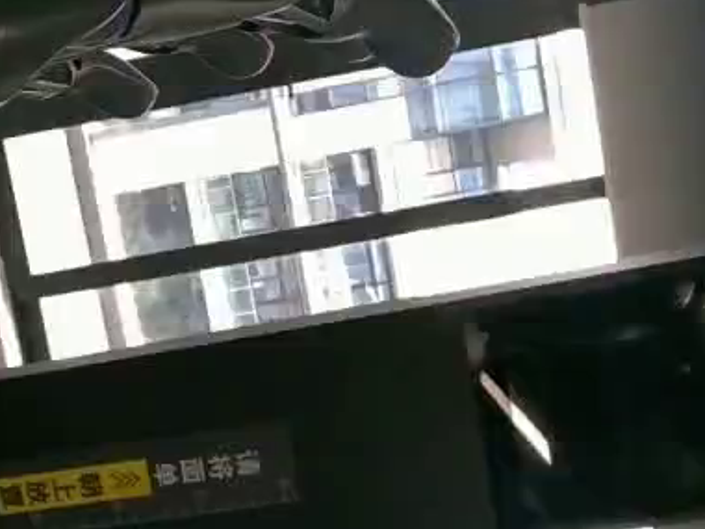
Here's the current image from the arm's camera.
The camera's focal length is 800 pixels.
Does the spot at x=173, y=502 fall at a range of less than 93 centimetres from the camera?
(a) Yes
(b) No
a

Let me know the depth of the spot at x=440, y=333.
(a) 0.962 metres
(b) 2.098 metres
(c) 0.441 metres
c

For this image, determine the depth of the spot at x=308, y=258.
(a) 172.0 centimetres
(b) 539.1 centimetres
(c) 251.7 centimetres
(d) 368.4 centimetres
c

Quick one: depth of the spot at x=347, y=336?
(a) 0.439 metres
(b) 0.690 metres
a

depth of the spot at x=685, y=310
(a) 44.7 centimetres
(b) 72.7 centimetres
a

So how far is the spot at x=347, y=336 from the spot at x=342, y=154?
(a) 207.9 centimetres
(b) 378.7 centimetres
a

